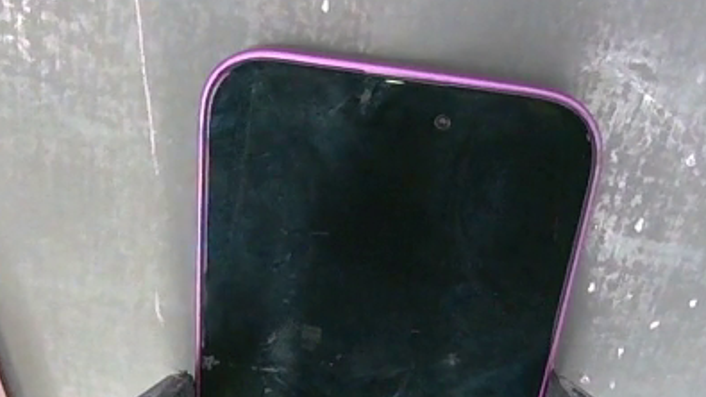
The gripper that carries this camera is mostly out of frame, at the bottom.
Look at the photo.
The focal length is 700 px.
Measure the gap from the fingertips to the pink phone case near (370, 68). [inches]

I estimate 2.6 inches.

